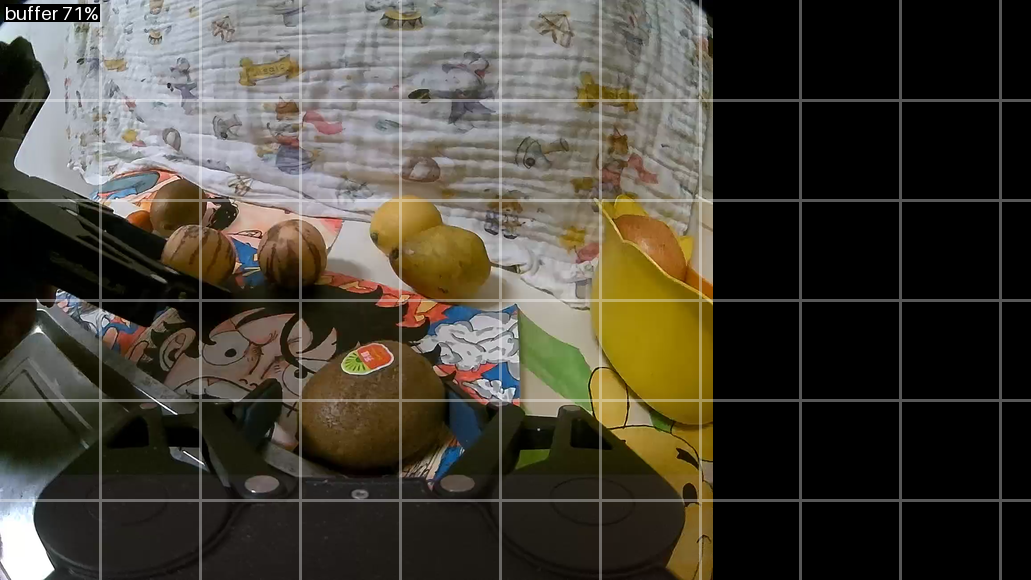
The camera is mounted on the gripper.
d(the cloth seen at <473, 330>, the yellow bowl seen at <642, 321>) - 11.7 cm
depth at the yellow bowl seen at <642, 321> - 15.0 cm
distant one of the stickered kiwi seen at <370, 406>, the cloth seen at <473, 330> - The cloth
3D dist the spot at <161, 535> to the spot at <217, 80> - 38.7 cm
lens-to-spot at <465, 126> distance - 24.3 cm
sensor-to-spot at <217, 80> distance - 27.3 cm
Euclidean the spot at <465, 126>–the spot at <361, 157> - 10.0 cm
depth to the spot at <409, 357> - 13.8 cm
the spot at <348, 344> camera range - 20.0 cm
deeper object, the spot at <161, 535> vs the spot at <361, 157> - The spot at <361, 157>
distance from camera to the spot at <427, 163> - 27.4 cm
